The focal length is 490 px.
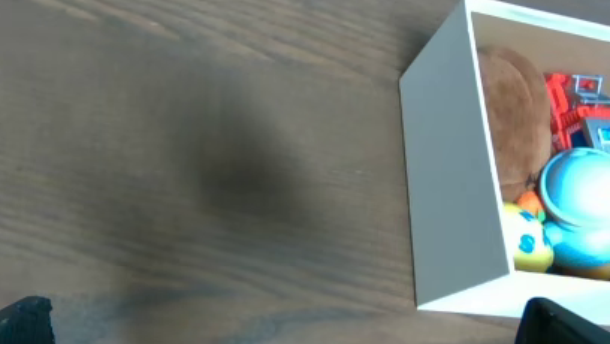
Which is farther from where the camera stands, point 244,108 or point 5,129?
point 244,108

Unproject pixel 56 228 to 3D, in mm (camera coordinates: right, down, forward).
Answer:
(-151, 34, 287)

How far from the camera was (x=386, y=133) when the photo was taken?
383 mm

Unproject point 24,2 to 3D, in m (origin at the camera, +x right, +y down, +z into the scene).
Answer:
(-0.208, -0.126, 0.343)

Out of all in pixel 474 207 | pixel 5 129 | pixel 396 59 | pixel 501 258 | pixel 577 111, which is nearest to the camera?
pixel 501 258

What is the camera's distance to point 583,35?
1.137 feet

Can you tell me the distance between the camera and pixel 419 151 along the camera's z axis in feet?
1.157

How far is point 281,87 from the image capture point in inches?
14.75

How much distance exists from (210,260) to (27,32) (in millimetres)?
212

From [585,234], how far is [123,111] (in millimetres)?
315

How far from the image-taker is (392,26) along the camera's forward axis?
43.4 cm

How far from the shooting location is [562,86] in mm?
376

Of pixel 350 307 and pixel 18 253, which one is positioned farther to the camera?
pixel 350 307

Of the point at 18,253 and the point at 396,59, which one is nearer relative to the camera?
the point at 18,253

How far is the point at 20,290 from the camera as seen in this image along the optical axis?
0.881 feet

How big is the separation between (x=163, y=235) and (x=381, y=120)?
0.190 metres

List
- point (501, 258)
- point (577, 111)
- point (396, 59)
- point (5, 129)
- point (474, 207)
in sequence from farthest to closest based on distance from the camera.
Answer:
point (396, 59), point (577, 111), point (5, 129), point (474, 207), point (501, 258)

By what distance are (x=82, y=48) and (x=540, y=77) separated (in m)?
0.316

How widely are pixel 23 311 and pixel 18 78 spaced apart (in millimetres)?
289

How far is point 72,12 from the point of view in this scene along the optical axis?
1.149 ft

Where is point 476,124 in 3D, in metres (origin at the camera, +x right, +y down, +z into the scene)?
(0.097, -0.027, 0.280)

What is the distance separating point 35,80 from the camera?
321 mm

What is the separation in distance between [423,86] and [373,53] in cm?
7.4
